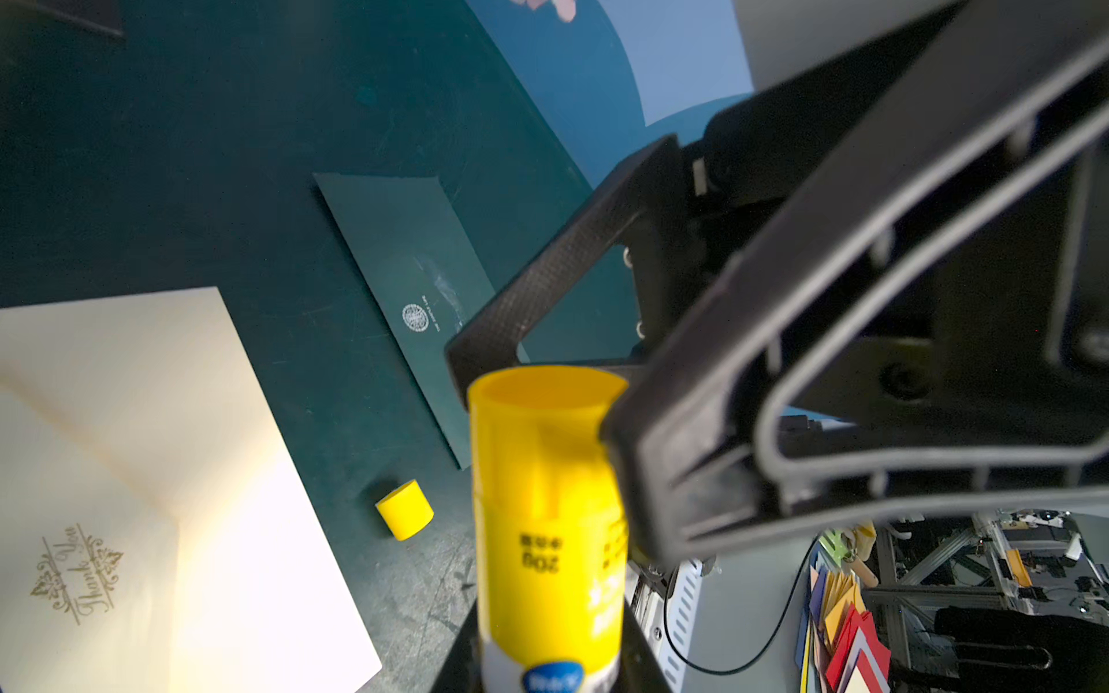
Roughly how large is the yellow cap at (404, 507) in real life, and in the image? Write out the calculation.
Actual size ~ 2.8 cm
Edges: (393, 491), (420, 531)
Size in pixels = sqrt((420 - 393)**2 + (531 - 491)**2) = 48 px
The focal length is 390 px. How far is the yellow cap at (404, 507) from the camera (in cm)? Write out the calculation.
Distance from the camera = focal length * actual size / size in pixels = 390 * 2.8 / 48 = 22.8 cm
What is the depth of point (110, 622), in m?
0.158
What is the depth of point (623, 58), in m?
0.448
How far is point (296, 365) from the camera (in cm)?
22.8
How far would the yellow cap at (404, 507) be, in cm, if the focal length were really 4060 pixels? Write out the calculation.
Distance from the camera = focal length * actual size / size in pixels = 4060 * 2.8 / 48 = 236.8 cm
